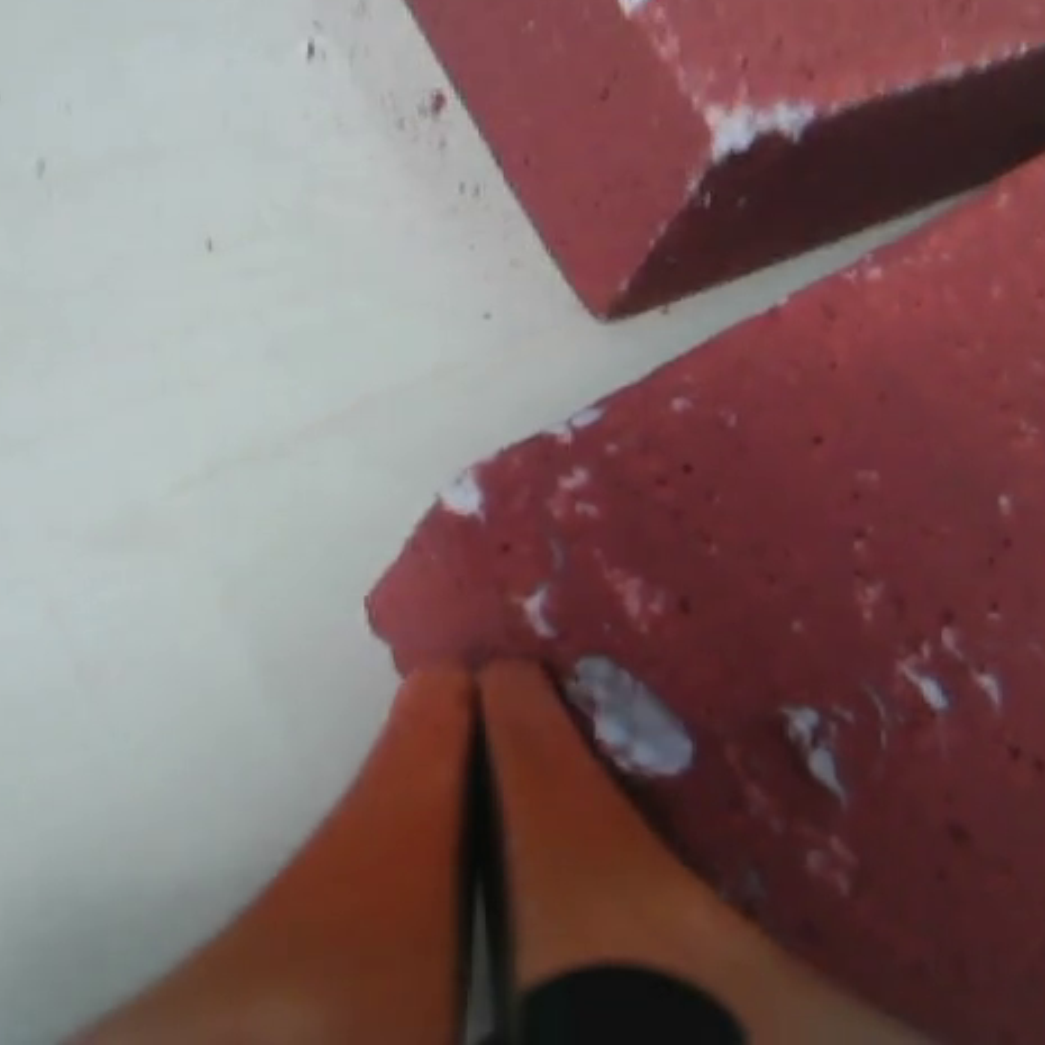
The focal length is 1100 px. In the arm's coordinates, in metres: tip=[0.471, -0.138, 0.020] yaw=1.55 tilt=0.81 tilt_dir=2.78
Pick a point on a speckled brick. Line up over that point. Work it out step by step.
Speckled brick: at (688, 124)
Going straight down, the gripper lands at: (383, 788)
Offset right in the image ≈ 0.032 m
Offset up in the image ≈ 0.090 m
Image right, in the arm's axes = (cos(yaw), sin(yaw)) = (cos(1.55), sin(1.55)) = (0.021, 1.000)
Image up, in the arm's axes = (-sin(yaw), cos(yaw)) = (-1.000, 0.021)
Move = offset right × image right + offset up × image up = 0.032 × (0.021, 1.000) + 0.090 × (-1.000, 0.021) = (-0.089, 0.034) m
New position = tip + move = (0.471, -0.138) + (-0.089, 0.034) = (0.382, -0.104) m
Length of the move = √((-0.089)² + 0.034²) = 0.095 m
Lined up before the move (within 0.02 m)? 0.095 ≥ 0.02, so no
